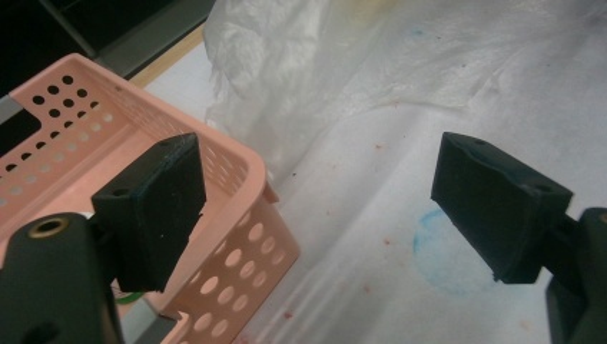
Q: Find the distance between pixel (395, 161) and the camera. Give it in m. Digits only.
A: 0.209
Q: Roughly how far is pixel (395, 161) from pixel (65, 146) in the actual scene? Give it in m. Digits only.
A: 0.314
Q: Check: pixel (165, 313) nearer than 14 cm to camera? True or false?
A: True.
